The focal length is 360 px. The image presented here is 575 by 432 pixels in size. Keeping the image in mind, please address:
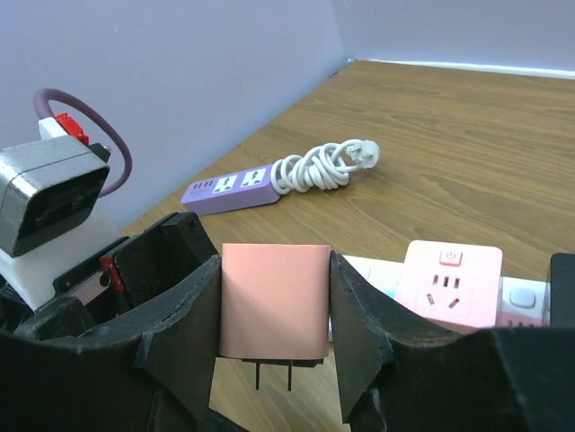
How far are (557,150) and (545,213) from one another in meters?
0.094

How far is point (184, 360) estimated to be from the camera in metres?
0.091

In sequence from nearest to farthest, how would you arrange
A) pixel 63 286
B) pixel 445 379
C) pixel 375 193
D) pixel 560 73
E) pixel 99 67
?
pixel 445 379 < pixel 63 286 < pixel 375 193 < pixel 560 73 < pixel 99 67

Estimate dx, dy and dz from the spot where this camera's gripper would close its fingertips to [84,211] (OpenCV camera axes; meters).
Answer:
(-0.094, -0.022, 0.021)

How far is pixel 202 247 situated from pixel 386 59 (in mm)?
642

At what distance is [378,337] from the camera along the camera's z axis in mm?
68

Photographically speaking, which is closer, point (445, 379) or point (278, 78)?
point (445, 379)

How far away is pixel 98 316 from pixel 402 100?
0.529 m

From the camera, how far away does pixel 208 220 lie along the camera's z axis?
526 mm

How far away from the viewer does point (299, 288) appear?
12.8cm

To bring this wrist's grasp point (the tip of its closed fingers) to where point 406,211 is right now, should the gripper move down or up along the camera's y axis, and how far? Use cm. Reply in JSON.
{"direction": "up", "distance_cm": 2.8}

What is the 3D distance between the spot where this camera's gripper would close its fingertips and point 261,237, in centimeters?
31.0

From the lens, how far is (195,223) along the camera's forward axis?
0.721 feet

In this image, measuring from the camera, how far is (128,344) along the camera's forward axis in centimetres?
6.3

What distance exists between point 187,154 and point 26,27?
297 millimetres

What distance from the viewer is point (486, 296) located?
206 millimetres

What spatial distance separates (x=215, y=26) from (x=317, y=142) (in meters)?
0.289

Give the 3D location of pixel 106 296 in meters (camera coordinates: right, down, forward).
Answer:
(-0.095, 0.040, 0.182)

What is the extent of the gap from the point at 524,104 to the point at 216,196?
1.386 ft

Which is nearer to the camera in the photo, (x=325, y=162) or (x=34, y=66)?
(x=325, y=162)

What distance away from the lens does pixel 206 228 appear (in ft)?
1.695

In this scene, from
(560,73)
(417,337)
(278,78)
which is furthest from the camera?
(278,78)

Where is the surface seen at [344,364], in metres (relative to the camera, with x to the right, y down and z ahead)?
(0.016, 0.041, 0.101)

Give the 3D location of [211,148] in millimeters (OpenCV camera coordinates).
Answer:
(-155, -141, 711)

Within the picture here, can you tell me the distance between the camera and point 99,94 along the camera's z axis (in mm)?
573

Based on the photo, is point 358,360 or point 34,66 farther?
point 34,66

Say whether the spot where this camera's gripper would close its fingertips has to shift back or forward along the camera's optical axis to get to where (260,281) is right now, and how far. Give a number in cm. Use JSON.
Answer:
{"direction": "back", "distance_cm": 2.0}
